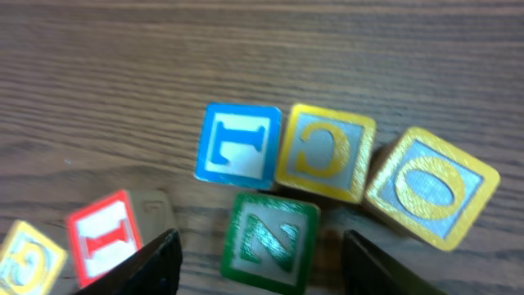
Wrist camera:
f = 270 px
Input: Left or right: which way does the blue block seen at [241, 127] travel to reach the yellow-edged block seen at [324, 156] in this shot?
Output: right
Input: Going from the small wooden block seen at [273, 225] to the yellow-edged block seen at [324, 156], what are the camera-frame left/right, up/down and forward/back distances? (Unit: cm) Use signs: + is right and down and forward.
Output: [1.7, -2.4, 0.1]
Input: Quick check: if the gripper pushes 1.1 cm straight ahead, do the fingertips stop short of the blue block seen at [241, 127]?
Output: Yes
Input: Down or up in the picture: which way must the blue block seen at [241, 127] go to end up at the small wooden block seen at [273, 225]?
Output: down
